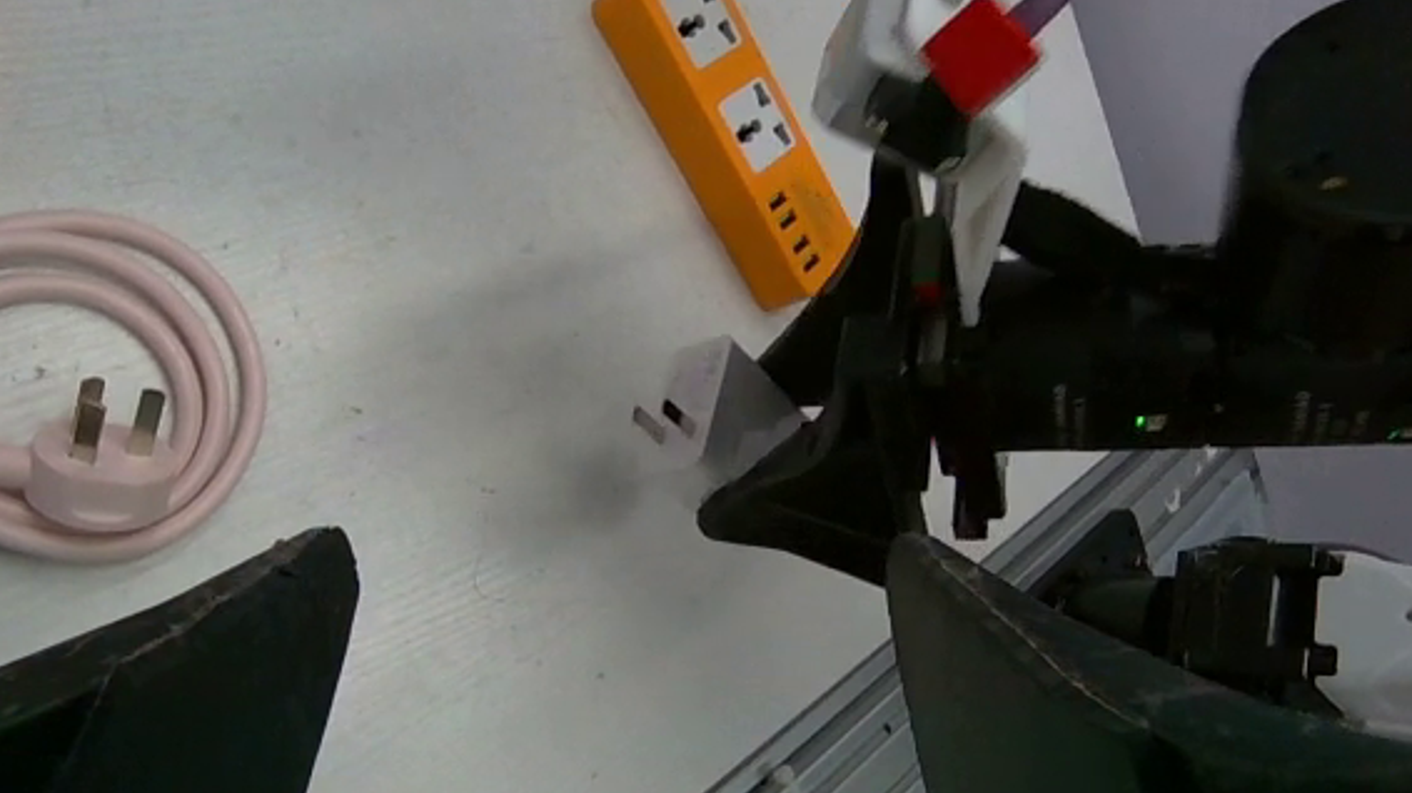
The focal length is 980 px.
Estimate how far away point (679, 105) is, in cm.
41.6
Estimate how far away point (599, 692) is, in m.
0.387
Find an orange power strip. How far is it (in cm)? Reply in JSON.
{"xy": [674, 26], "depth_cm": 40.3}
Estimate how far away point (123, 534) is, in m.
0.282
